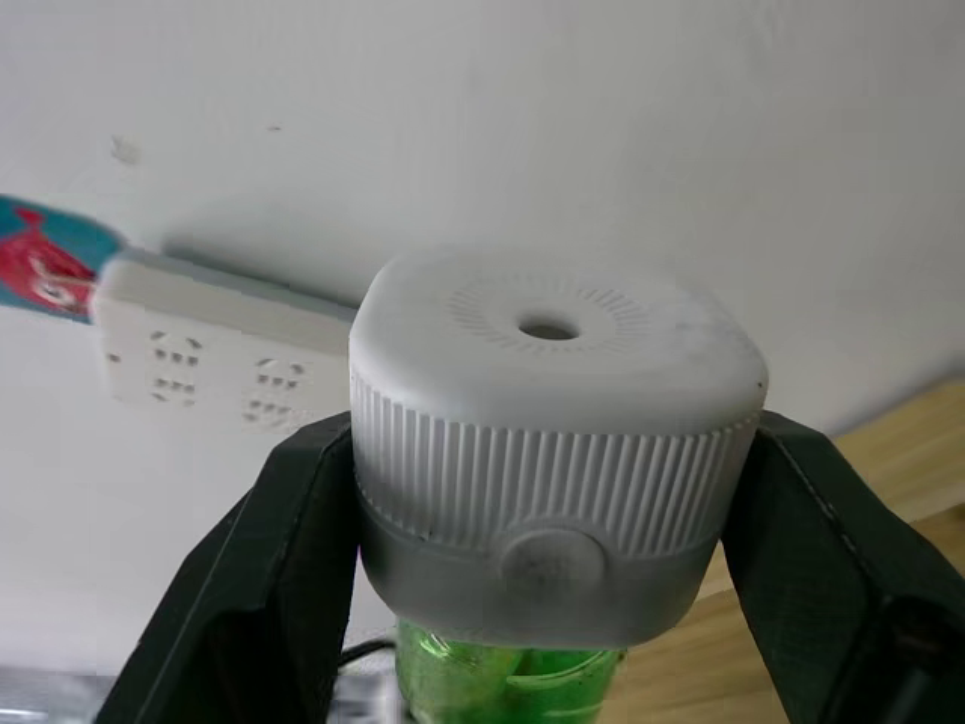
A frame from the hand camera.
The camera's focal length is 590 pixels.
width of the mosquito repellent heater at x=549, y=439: 0.051 m.
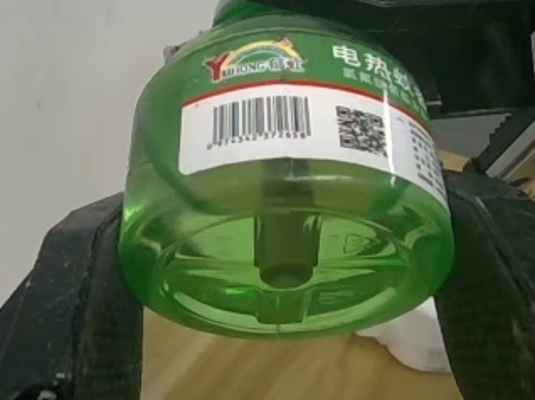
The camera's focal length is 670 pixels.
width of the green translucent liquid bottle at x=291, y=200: 0.040 m.
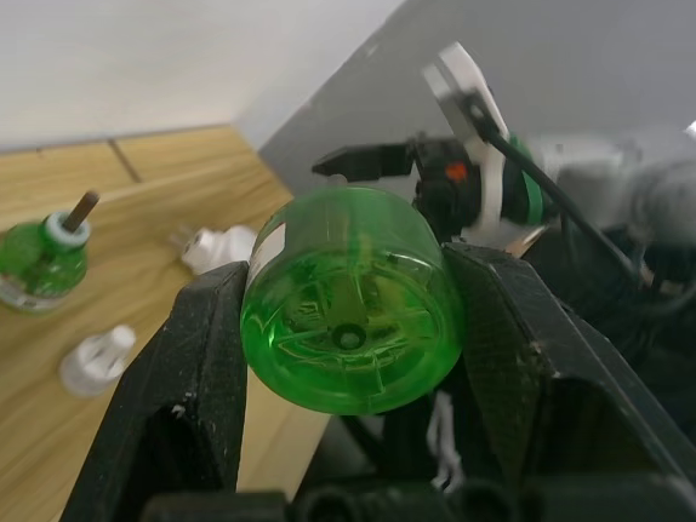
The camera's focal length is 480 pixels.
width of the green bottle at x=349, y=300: 0.042 m.
